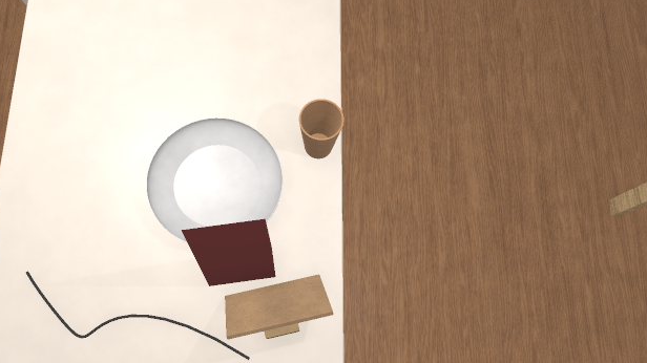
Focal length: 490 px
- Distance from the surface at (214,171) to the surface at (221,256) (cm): 21 cm
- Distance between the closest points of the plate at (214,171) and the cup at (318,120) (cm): 5 cm
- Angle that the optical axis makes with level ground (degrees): 70°
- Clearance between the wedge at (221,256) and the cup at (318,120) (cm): 18 cm
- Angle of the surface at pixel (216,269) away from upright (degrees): 16°
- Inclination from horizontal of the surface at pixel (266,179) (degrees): 18°
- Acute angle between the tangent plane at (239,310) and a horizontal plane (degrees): 49°
